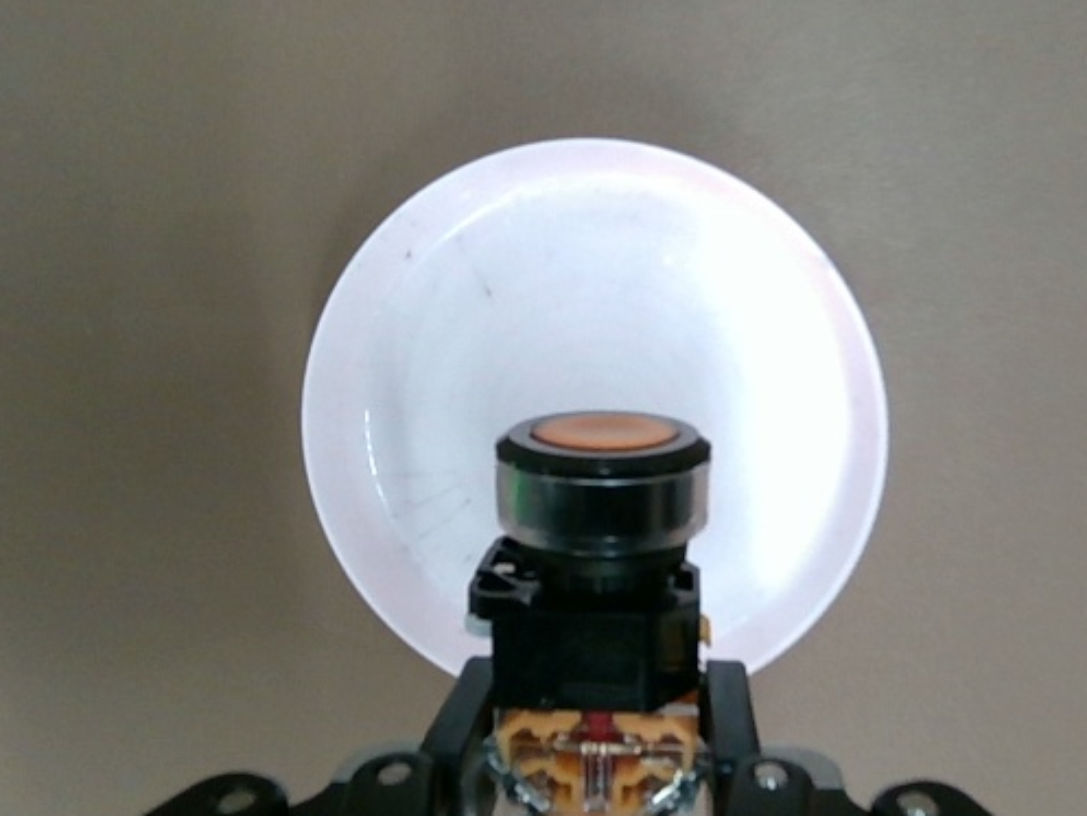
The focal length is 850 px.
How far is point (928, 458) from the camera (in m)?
0.28
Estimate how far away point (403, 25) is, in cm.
26.2
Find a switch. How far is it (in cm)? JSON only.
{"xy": [604, 510], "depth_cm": 12.3}
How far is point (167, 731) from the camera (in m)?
0.30
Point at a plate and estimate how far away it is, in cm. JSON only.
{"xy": [595, 292], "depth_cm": 27.1}
